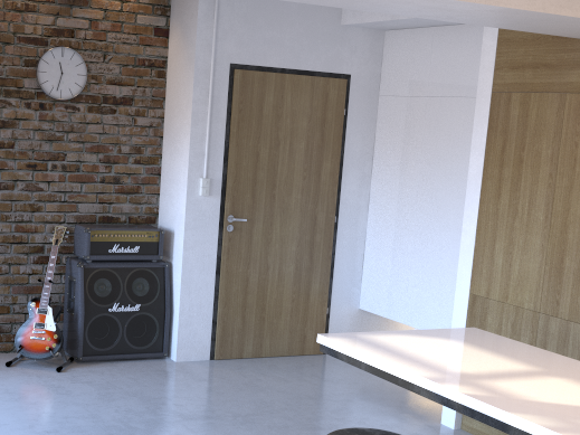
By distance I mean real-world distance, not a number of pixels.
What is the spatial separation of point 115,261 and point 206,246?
0.65 m

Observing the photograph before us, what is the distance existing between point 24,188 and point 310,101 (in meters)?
2.16

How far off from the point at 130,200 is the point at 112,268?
59 centimetres

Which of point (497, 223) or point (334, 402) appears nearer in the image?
point (497, 223)

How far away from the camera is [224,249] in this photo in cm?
711

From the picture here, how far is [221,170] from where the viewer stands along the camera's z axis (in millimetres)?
7038

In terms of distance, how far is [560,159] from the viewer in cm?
535

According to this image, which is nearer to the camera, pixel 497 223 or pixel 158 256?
pixel 497 223

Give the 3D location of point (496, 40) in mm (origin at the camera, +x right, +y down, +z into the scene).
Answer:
(1153, -987, 5781)

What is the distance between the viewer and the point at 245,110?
23.2 feet

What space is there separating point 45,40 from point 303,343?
292 cm

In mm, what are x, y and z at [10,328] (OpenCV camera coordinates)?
(-1975, 780, 6842)

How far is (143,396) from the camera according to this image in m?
6.09

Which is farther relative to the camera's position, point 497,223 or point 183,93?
point 183,93

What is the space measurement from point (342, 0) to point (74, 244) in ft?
11.3

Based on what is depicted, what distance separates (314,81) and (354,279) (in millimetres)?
1557

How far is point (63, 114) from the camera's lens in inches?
270

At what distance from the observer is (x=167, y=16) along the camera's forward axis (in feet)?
23.6

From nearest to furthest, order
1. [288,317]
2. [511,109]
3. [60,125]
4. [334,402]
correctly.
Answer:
[511,109] → [334,402] → [60,125] → [288,317]

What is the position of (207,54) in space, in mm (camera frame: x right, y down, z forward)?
(-573, -1120, 6874)

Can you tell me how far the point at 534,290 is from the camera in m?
5.47

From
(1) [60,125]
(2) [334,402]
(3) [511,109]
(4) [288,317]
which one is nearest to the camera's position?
(3) [511,109]

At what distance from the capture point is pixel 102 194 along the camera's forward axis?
279 inches
